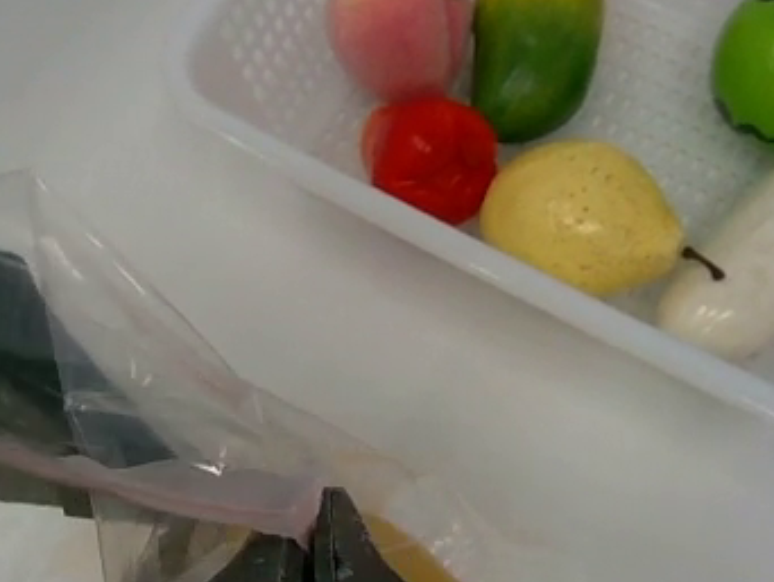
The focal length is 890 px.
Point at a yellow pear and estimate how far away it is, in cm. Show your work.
Position in the image: (578, 209)
Edge pixels: (501, 170), (678, 258)
Span in pixels = √((678 - 501)² + (258 - 170)²) = 198 px
Actual span ≈ 8.7 cm
Distance from the camera = focal length × actual span / span in pixels = 890 × 8.7 / 198 = 39.1 cm
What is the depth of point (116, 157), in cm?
49.8
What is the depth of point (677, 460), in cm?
42.1
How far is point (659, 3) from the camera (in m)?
0.485
